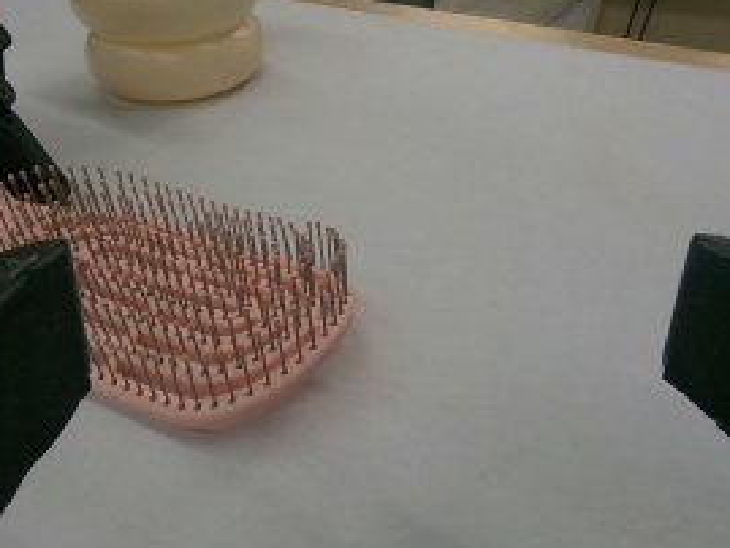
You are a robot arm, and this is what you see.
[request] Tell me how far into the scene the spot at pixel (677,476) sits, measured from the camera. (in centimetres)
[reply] 14.9
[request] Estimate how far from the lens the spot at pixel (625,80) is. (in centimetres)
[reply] 35.0
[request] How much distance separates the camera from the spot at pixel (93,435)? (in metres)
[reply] 0.157
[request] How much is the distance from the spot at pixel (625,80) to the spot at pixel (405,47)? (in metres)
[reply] 0.139
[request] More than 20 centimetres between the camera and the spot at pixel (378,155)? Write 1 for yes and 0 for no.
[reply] 1
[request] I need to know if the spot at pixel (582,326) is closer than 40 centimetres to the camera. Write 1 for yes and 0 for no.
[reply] 1
